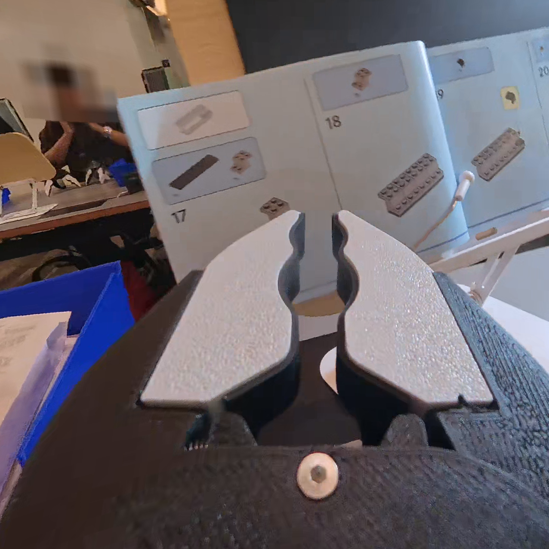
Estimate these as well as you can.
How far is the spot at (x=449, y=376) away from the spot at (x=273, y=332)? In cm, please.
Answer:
3.7 cm.
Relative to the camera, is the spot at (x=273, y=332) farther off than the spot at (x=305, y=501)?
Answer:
Yes.
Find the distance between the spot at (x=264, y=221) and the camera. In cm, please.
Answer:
19.2 cm.
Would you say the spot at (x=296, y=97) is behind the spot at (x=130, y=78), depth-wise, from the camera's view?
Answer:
No.
